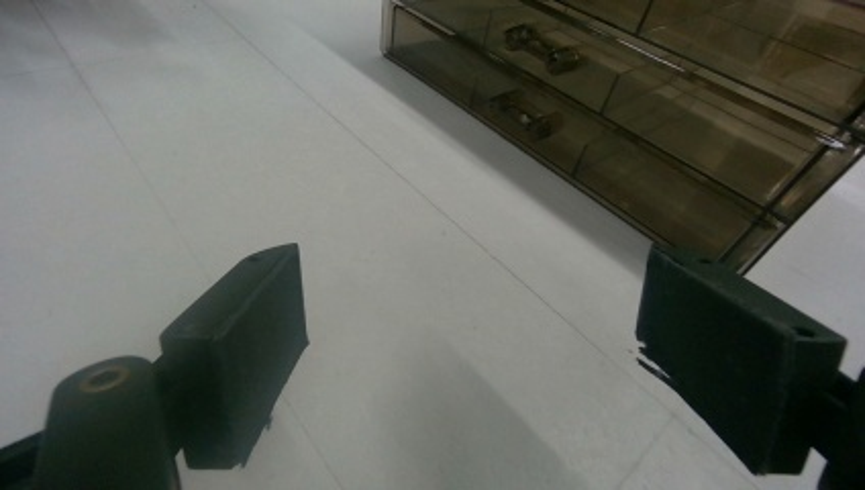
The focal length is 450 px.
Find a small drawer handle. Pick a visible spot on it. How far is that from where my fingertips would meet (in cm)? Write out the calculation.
Where the fingertips would meet: pixel (467, 270), depth ~ 11.2 cm
Small drawer handle: pixel (560, 56), depth ~ 18.4 cm
Ahead = object depth - fingertip depth = 18.4 - 11.2 = 7.2 cm
Right of the fingertips ~ 4.5 cm
Down from the fingertips ~ -8.5 cm
Distance = sqrt(ahead**2 + right**2 + down**2) = sqrt(7.2**2 + 4.5**2 + (-8.5)**2) = 12.0 cm
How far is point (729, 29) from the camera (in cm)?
14.2
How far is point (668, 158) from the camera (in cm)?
17.5
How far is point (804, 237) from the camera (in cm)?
21.1
